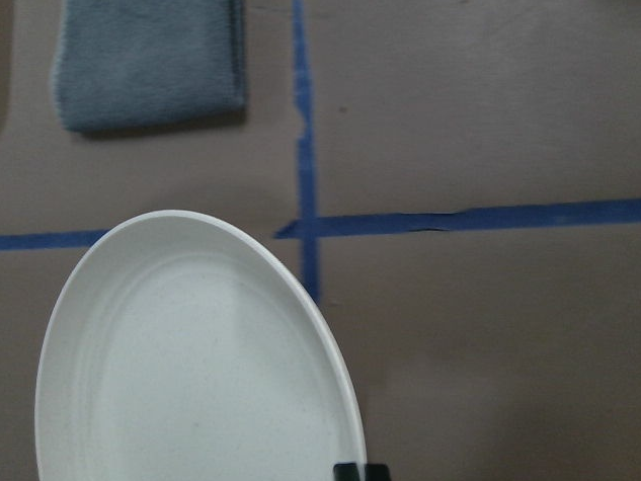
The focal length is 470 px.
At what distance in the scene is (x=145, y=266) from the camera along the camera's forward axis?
0.224 m

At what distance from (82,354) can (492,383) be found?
7.97 inches

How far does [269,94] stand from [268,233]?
0.075 meters

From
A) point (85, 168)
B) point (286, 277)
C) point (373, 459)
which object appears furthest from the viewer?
point (85, 168)

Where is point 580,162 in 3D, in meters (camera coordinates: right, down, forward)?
(0.114, -0.034, 0.205)

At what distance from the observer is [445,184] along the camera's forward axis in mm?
222

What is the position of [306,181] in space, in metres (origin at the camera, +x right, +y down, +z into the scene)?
(-0.007, -0.031, 0.243)

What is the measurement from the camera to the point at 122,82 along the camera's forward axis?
0.266 meters

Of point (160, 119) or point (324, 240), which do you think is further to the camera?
point (160, 119)

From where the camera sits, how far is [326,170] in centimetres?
24.1

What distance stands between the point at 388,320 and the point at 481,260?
52 mm

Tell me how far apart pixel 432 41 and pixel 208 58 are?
0.117 m

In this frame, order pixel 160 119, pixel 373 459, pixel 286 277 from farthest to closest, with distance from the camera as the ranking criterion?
pixel 160 119 > pixel 373 459 > pixel 286 277

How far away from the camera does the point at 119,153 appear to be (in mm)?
279

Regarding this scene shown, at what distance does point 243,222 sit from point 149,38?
0.118 metres

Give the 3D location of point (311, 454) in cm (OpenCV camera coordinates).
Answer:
(-0.4, 8.5, 18.7)

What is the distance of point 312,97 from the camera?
0.245m

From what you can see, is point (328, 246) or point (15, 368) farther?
point (15, 368)

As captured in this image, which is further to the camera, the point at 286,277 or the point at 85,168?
the point at 85,168

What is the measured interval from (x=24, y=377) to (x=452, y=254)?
27.2 cm

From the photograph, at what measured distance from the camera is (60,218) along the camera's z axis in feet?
0.953

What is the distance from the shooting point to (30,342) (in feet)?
0.962

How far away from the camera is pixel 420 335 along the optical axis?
0.222 metres
